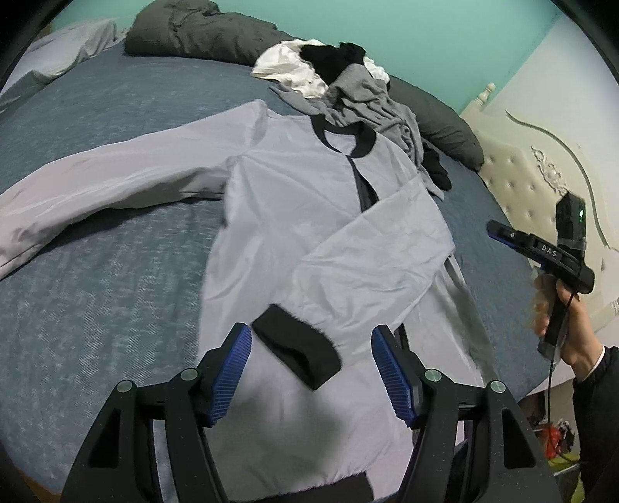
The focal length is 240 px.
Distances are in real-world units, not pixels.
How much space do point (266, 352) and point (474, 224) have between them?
0.80 meters

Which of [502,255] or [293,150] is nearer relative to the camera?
[293,150]

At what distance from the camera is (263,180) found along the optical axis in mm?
304

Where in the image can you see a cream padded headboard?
[542,170]

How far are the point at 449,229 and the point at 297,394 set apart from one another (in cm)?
56.6

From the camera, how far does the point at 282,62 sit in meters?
0.56

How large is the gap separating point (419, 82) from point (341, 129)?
0.96 m

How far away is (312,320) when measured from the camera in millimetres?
252

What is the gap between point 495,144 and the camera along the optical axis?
0.89 m

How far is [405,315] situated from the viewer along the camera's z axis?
0.31m

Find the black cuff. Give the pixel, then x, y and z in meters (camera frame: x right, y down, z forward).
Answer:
(297, 349), at (-0.011, 0.080, 0.216)

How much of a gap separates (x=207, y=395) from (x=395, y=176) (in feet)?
1.85

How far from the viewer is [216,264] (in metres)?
0.22

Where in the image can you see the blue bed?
[96,271]

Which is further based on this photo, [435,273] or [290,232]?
[435,273]

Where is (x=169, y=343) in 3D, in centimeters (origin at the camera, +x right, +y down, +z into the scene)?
(-12.7, 7.1, 18.2)

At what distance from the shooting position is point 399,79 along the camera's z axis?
814 mm

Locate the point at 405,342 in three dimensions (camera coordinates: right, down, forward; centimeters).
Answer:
(12.8, 10.2, 28.6)

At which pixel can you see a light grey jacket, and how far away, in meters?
(293,216), 0.312 meters

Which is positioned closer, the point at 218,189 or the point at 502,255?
the point at 218,189

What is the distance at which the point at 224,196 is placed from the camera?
0.26m
